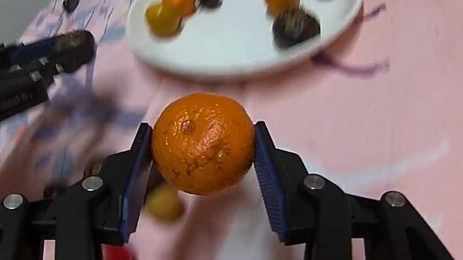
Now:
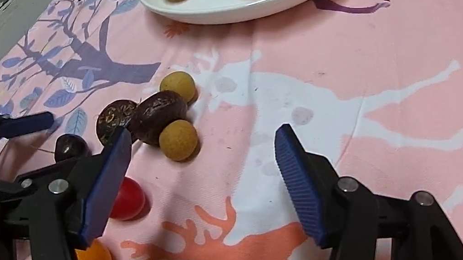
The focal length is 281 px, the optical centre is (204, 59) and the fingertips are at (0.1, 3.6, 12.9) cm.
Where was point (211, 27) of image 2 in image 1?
[201, 81]
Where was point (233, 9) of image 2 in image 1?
[224, 66]
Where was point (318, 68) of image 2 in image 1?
[310, 137]
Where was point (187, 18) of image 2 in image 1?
[175, 70]
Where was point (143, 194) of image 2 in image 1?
[130, 253]
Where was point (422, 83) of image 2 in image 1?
[412, 161]
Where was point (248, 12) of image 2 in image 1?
[240, 73]
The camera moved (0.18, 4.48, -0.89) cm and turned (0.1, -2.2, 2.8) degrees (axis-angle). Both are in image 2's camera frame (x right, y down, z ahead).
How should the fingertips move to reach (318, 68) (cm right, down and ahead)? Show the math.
Same point in image 1: (310, 137)
Lens distortion: too large to triangulate
Depth by eye ~ 18.4 cm
Right of the camera ~ 7.9 cm
Down from the camera ~ 0.6 cm
Offset = (right, down, depth) - fingertips = (7.9, 0.6, 18.4) - (0.1, 3.6, 12.9) = (7.8, -3.0, 5.5) cm
If I closed now, would that point be between the fingertips? no
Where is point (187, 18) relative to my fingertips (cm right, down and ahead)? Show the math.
Same point in image 1: (175, 70)
Lens distortion: small
With the camera's turn undone = (175, 70) rotated by (-0.1, 2.2, -2.8) degrees = (186, 72)
Parallax in y = 72 - 18 = 54 px
Pixels from centre = 72 - 59 = 13 px
Depth = (focal length * move down - pixels from centre * move ahead) / parallax = (281 * 4.48 - 13 * (-0.89)) / 54 = (1258.88 - (-11.57)) / 54 = 1270.45 / 54 = 23.5 cm
Right of the camera = (x - centre x) * depth / focal length = (187 - 204) * 23.5 / 281 = -1.4 cm
Down from the camera = (y - centre y) * depth / focal length = (18 - 59) * 23.5 / 281 = -3.4 cm
Offset = (right, down, depth) - fingertips = (-1.4, -3.4, 23.5) - (0.1, 3.6, 12.9) = (-1.5, -7.0, 10.6) cm
If I closed now, would that point be between the fingertips? no
